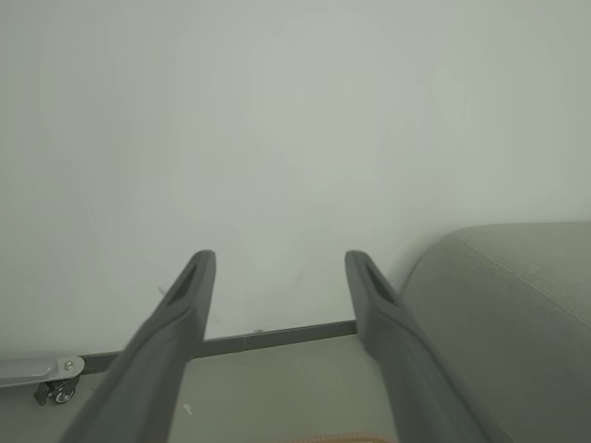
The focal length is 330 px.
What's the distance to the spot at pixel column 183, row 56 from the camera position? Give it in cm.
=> 42.9 cm
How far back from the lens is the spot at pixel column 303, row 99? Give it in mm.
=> 510 mm
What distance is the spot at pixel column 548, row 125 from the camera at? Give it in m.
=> 0.705 m
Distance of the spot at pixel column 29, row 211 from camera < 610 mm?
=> yes
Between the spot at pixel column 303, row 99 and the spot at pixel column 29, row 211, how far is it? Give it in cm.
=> 43.8 cm
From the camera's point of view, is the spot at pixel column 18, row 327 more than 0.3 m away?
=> yes
